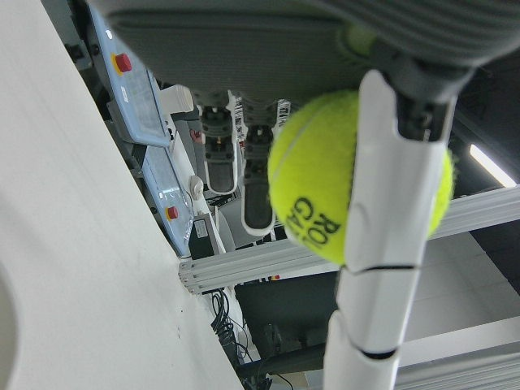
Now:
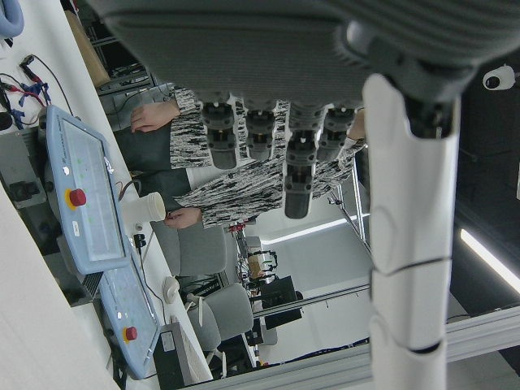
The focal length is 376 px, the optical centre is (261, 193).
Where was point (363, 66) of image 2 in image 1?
on the gripper
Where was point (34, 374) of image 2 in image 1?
[110, 216]
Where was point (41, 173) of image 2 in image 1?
[84, 35]
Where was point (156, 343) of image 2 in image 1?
[191, 229]
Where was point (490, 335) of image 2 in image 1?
out of view
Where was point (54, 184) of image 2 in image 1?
[99, 48]
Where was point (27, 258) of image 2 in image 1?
[89, 110]
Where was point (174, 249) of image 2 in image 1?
[190, 158]
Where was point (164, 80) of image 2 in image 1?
moved
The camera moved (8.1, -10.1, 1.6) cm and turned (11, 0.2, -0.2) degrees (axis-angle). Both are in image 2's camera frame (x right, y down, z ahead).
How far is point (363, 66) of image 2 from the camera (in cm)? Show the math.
Match in image 1: it moves with the camera, so can't triangulate
Estimated depth: about 8.2 cm
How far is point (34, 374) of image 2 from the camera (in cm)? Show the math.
Match in image 1: (110, 216)
Lens distortion: small
Corrected for the turn = (110, 216) rotated by (-11, -0.2, 0.2) degrees = (104, 290)
Disparity in y = 290 - 374 = -84 px
Pixels from centre = 290 - 193 = 97 px
Depth = (focal length * move down - pixels from centre * move ahead) / disparity = (376 * (-10.1) - 97 * 1.6) / (-84) = (-3797.6 - 155.2) / (-84) = -3952.8 / (-84) = 47.1 cm
